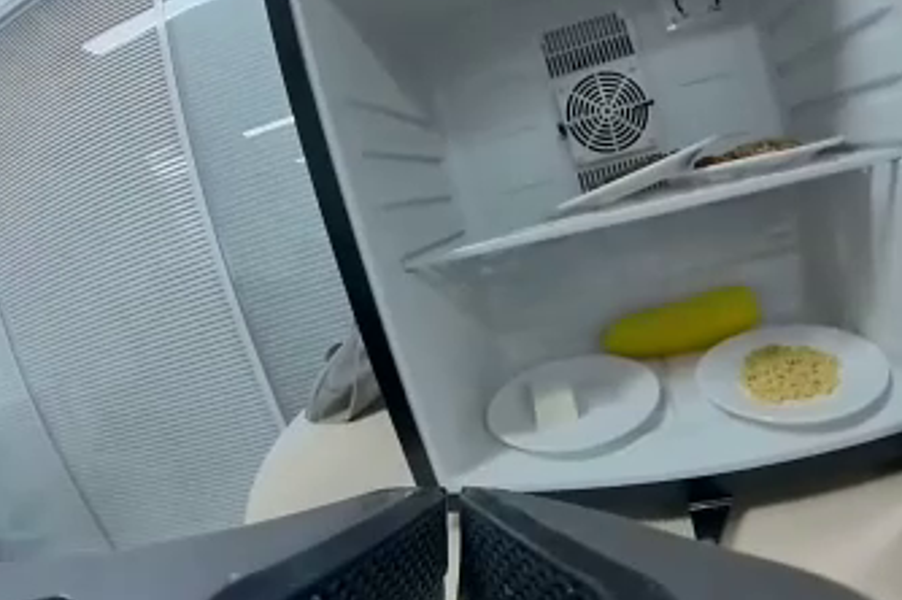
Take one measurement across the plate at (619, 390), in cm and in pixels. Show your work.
Physical size ≈ 15.2 cm
Edges: (486, 420), (659, 391)
Size in the image = √((659 - 486)² + (420 - 391)²) = 175 px
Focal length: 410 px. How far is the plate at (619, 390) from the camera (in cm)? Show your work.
Distance = focal length × physical size / size in the image = 410 × 15.2 / 175 = 35.6 cm
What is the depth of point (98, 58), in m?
1.08
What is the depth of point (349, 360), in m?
0.62
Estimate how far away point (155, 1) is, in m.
1.07
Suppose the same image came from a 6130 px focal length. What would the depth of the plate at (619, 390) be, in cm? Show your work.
Distance = focal length × physical size / size in the image = 6130 × 15.2 / 175 = 532.4 cm
